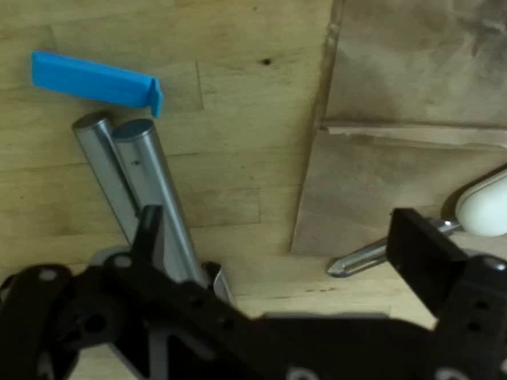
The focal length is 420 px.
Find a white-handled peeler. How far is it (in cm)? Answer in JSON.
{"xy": [506, 199], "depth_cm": 19.3}
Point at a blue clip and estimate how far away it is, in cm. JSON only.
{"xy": [91, 80], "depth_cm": 18.4}
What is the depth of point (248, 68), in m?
0.185
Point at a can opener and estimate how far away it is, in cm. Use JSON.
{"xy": [159, 190], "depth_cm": 18.3}
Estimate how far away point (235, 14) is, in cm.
17.3
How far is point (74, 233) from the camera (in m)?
0.247
